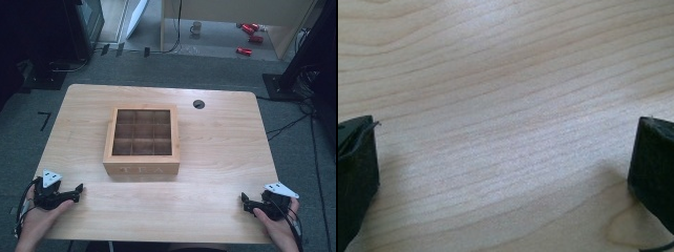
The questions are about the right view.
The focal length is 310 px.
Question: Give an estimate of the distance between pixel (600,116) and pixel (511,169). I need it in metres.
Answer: 0.04

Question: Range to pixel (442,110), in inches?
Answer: 4

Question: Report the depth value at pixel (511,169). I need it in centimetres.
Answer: 10

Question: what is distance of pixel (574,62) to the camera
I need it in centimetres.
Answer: 12

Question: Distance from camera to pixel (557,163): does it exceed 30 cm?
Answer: No

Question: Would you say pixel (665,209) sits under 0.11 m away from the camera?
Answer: Yes

